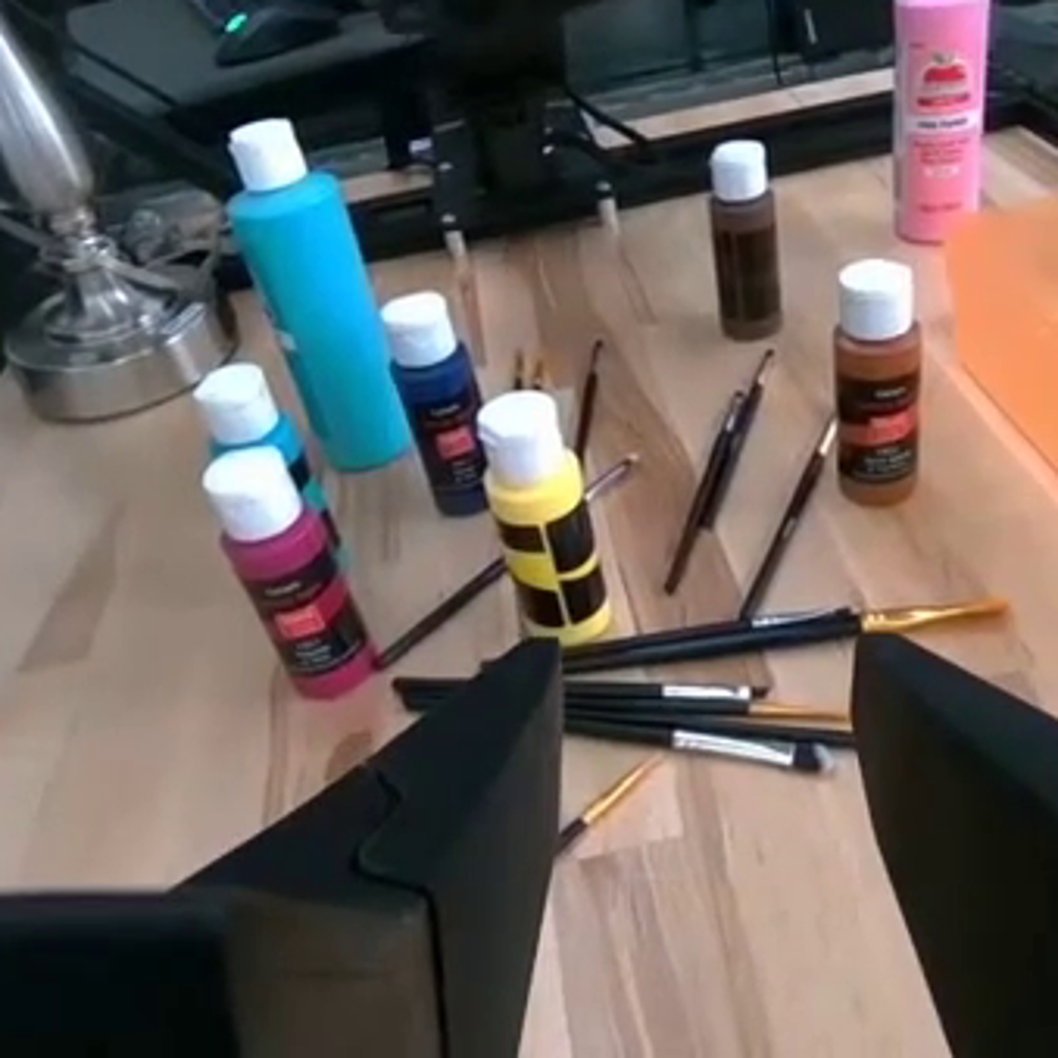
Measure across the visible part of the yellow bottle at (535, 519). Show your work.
True size ≈ 3.3 cm
Endpoints: (496, 529), (587, 507)
Size in the image = √((587 - 496)² + (529 - 507)²) = 94 px
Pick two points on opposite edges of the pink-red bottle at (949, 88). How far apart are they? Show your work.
True size ≈ 4.7 cm
Endpoints: (898, 87), (985, 89)
Size in the image = √((985 - 898)² + (89 - 87)²) = 87 px
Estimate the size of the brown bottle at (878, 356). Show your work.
True size ≈ 10.1 cm
Endpoints: (878, 260), (878, 504)
Size in the image = 504 - 260 = 244 px
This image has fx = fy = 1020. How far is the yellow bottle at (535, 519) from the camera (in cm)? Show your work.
Depth = focal length · true size / size in the image = 1020 · 3.3 / 94 = 35.8 cm
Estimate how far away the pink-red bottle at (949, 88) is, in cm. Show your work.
Depth = focal length · true size / size in the image = 1020 · 4.7 / 87 = 55.1 cm
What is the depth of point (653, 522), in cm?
43.9
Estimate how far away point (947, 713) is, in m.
0.08
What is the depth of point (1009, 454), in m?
0.44
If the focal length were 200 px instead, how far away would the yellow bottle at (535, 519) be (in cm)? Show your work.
Depth = focal length · true size / size in the image = 200 · 3.3 / 94 = 7.0 cm
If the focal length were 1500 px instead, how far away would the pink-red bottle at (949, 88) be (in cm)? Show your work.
Depth = focal length · true size / size in the image = 1500 · 4.7 / 87 = 81.0 cm
